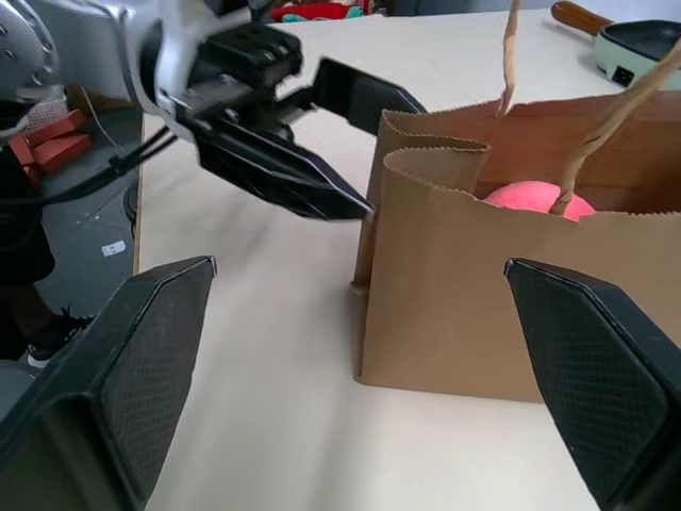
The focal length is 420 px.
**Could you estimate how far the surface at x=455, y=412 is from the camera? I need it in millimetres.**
around 212 millimetres

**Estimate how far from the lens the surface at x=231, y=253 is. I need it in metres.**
around 0.296 metres

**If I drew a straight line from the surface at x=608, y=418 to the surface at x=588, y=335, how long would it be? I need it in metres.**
around 0.013 metres

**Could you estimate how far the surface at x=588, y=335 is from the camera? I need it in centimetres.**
around 7.0 centimetres

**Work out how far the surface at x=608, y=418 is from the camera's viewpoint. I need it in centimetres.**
around 6.4 centimetres

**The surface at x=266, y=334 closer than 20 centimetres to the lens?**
nope

